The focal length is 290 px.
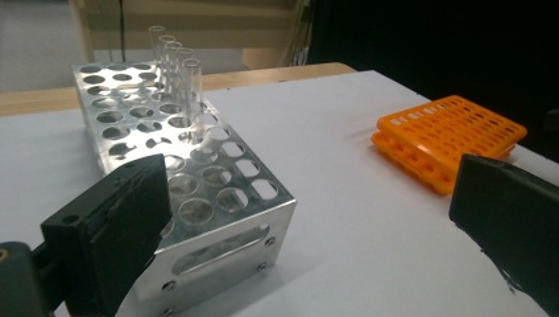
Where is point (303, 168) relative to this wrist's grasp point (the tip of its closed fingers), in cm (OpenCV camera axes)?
(1.9, 1.0, 22.8)

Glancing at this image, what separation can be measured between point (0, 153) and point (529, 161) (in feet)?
2.264

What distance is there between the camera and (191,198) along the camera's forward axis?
0.567 feet

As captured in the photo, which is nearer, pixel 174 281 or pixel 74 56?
pixel 174 281

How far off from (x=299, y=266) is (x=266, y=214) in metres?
0.080

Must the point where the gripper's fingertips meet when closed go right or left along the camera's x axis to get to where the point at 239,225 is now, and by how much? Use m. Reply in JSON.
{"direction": "left", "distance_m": 0.033}

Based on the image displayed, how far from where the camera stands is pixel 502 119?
17.78 inches

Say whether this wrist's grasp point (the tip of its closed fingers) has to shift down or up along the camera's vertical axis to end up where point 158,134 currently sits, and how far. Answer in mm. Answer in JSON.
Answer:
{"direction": "up", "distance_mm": 21}

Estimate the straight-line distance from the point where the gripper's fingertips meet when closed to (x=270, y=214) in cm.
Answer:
8.0

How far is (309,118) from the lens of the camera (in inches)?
17.28

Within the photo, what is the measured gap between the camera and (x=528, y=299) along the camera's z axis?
0.831ft

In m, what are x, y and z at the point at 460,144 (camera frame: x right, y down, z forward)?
(0.230, -0.017, 0.360)

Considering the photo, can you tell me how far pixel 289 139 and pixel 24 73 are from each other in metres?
2.098

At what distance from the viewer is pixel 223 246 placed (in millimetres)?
182

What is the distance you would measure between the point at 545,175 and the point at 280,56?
1.758 metres

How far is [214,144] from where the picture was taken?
221mm

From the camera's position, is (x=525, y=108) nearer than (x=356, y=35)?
Yes

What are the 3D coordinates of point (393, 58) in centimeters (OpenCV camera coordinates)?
(52.2, -45.5, 130.2)

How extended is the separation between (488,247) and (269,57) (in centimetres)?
215.2

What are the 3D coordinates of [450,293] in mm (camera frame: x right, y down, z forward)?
(145, 115, 241)

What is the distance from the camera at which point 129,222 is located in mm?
68

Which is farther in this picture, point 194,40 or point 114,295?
point 194,40

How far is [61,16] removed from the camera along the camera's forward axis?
2609 millimetres

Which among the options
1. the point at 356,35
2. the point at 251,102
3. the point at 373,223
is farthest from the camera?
the point at 356,35

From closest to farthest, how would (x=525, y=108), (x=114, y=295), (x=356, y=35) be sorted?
(x=114, y=295) < (x=525, y=108) < (x=356, y=35)

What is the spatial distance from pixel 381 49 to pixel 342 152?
1.163m

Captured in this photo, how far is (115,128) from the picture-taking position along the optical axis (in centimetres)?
21.4
